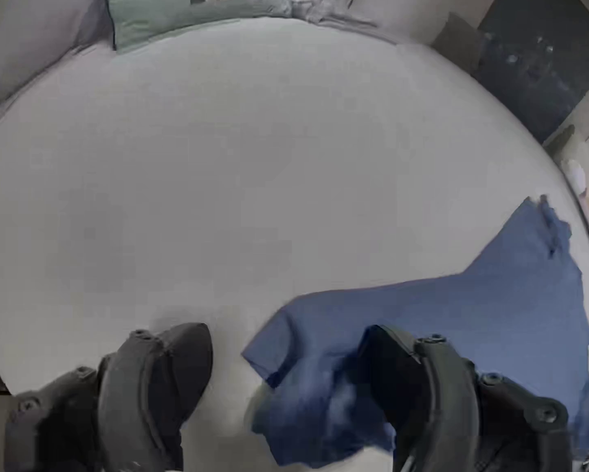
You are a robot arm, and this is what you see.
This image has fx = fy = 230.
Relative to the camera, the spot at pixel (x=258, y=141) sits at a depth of 16 centimeters.
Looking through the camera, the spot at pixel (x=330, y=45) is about 31 centimeters away.
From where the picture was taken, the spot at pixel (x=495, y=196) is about 22 centimeters away.
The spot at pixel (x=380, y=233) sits 15 centimeters from the camera.
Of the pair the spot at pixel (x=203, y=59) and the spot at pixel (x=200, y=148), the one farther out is the spot at pixel (x=203, y=59).
